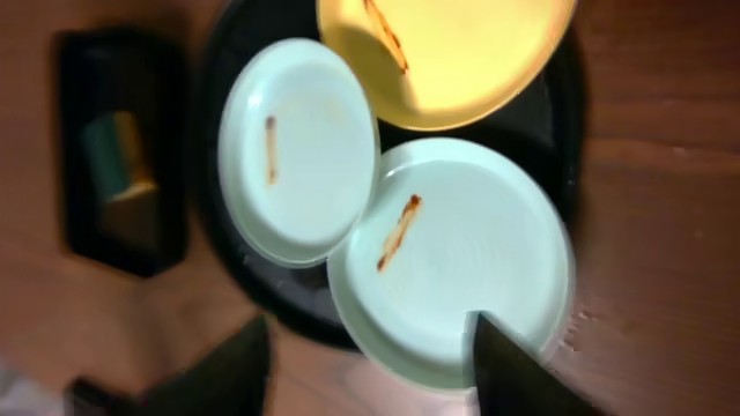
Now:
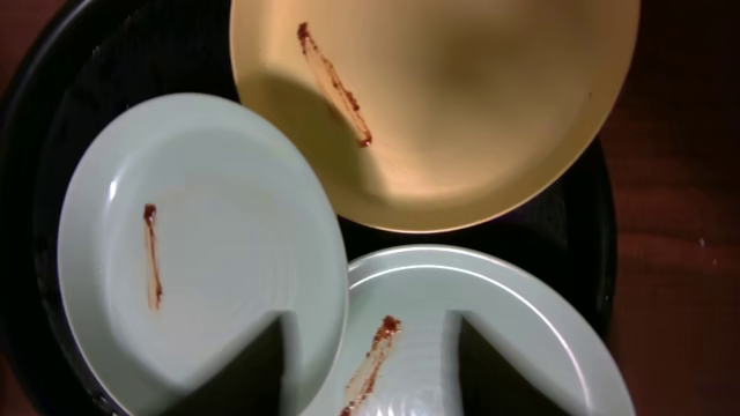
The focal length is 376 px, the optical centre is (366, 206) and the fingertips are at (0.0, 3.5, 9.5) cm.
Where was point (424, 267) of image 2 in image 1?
[440, 159]
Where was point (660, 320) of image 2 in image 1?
[631, 211]
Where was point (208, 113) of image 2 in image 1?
[305, 52]
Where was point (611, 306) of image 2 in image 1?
[578, 193]
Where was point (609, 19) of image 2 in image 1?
out of view
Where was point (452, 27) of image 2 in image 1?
out of view
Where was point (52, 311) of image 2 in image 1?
[215, 187]
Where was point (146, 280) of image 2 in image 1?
[265, 166]
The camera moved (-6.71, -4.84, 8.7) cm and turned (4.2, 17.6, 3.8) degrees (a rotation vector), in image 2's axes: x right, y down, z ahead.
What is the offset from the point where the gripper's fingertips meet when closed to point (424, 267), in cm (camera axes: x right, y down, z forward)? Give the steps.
In image 1: (440, 159)
Lens distortion: small
With the camera's turn undone = (440, 159) rotated by (-4.2, -17.6, -3.8) degrees = (321, 186)
Disparity in x = 321 - 424 = -103 px
Pixels from centre = 321 - 366 = -45 px
Depth = (focal length · move right - pixels from centre · move ahead) / disparity = (376 · (-6.71) - (-45) · 8.7) / (-103) = (-2522.96 - (-391.5)) / (-103) = -2131.46 / (-103) = 20.7 cm
Right of the camera = (x - centre x) · depth / focal length = (424 - 366) · 20.7 / 376 = 3.2 cm
Down from the camera = (y - centre y) · depth / focal length = (267 - 206) · 20.7 / 376 = 3.4 cm
From the fingertips = (right, down, depth) - fingertips = (3.2, 3.4, 20.7) - (0.0, 3.5, 9.5) = (3.2, -0.1, 11.2) cm
Between the fingers? no
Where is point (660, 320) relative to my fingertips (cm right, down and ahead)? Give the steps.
In image 1: (631, 211)
Lens distortion: small
With the camera's turn undone = (631, 211) rotated by (-4.2, -17.6, -3.8) degrees = (486, 225)
Disparity in x = 486 - 660 = -174 px
Pixels from centre = 486 - 366 = 120 px
Depth = (focal length · move right - pixels from centre · move ahead) / disparity = (376 · (-6.71) - 120 · 8.7) / (-174) = (-2522.96 - 1044) / (-174) = -3566.96 / (-174) = 20.5 cm
Right of the camera ≈ 16.3 cm
Down from the camera ≈ 6.3 cm
From the fingertips = (right, down, depth) - fingertips = (16.3, 6.3, 20.5) - (0.0, 3.5, 9.5) = (16.3, 2.8, 11.0) cm
Between the fingers? no
